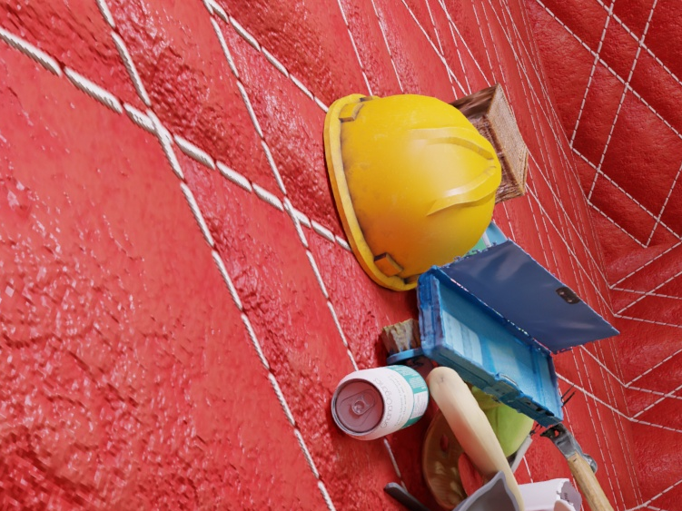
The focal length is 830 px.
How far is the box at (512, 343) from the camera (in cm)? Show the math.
Edges: (417, 286), (618, 332)
True size ≈ 20.2 cm
Apparent size = √((618 − 417)² + (332 − 286)²) = 206 px
Distance from the camera = focal length × true size ÷ apparent size = 830 × 20.2 ÷ 206 = 81.4 cm
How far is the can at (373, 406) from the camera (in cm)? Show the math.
Edges: (331, 402), (428, 402)
True size ≈ 8.0 cm
Apparent size = 428 − 331 = 97 px
Distance from the camera = focal length × true size ÷ apparent size = 830 × 8.0 ÷ 97 = 68.5 cm
